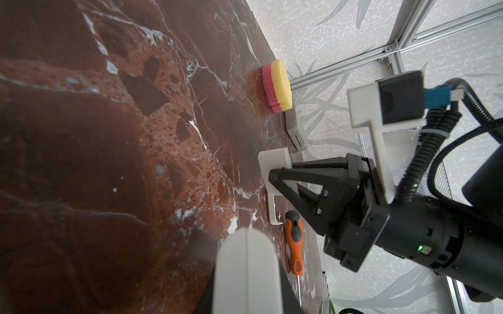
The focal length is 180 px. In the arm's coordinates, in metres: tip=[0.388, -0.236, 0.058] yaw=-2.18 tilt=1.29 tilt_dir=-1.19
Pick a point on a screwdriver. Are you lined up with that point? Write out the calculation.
Screwdriver: pixel (294, 230)
Where the gripper would land, going straight down: (181, 257)
Gap right in the image: about 0.240 m
Gap up in the image: about 0.033 m
Image right, in the arm's axes = (cos(yaw), sin(yaw)) = (cos(-2.18), sin(-2.18)) = (-0.572, -0.820)
Image up, in the arm's axes = (-sin(yaw), cos(yaw)) = (0.820, -0.572)
Move = gap right * image right + gap up * image up = 0.240 * (-0.572, -0.820) + 0.033 * (0.820, -0.572) = (-0.110, -0.216) m
New position = tip + move = (0.388, -0.236) + (-0.110, -0.216) = (0.278, -0.452) m
Distance to move = sqrt((-0.110)^2 + (-0.216)^2) = 0.242 m
Lined up (within 0.02 m)? 0.242 >= 0.02, so no
